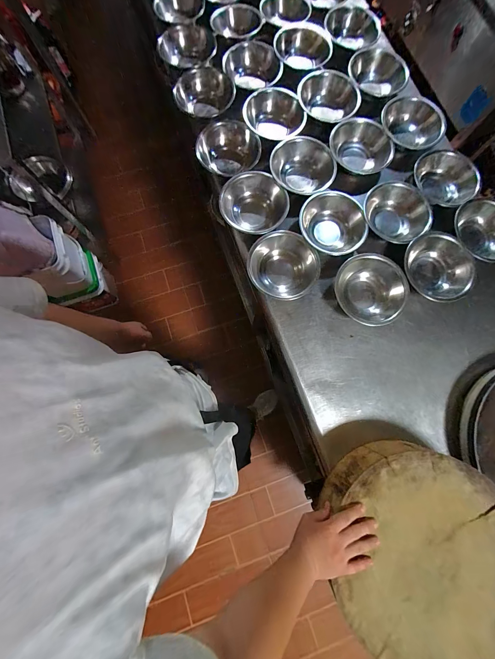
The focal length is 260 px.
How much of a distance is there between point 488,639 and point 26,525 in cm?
81.4

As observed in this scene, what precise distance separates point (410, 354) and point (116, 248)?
1560mm

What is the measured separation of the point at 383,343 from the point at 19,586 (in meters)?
0.77

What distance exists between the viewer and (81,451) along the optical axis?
20.4 cm

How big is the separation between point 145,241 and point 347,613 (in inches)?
67.60

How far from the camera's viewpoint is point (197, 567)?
131.7cm

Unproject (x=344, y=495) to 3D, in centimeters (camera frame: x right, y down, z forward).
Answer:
(20.2, 34.3, 53.8)

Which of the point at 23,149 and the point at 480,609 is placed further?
the point at 23,149

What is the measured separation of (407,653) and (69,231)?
181.0cm

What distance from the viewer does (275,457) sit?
1424mm

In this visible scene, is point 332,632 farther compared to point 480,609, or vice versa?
point 332,632

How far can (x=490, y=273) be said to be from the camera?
0.75m

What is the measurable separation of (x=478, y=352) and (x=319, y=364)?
0.45m

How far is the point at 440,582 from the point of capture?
51.1 cm

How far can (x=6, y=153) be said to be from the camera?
39.36 inches

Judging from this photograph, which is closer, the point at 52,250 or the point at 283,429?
the point at 52,250

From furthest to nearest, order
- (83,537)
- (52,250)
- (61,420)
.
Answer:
(52,250) > (61,420) > (83,537)

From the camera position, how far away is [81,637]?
0.15 metres

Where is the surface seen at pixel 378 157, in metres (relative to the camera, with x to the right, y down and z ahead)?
(0.414, -0.546, 0.803)

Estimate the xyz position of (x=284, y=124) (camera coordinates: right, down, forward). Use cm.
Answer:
(12.9, -70.8, 87.2)

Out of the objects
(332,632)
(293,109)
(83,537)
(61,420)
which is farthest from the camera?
(332,632)

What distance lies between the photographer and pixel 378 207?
31.35 inches

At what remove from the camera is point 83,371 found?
25.2 cm
